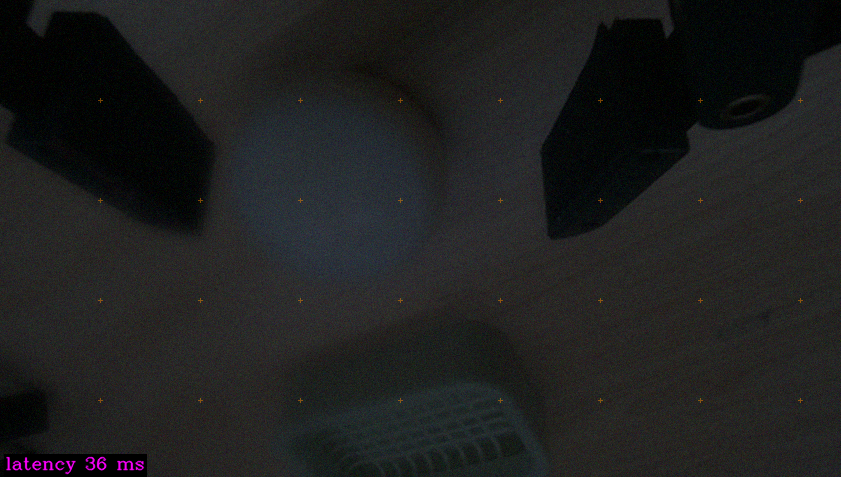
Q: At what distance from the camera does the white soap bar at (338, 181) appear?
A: 121 millimeters
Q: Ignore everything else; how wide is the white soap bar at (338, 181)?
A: 64 millimeters
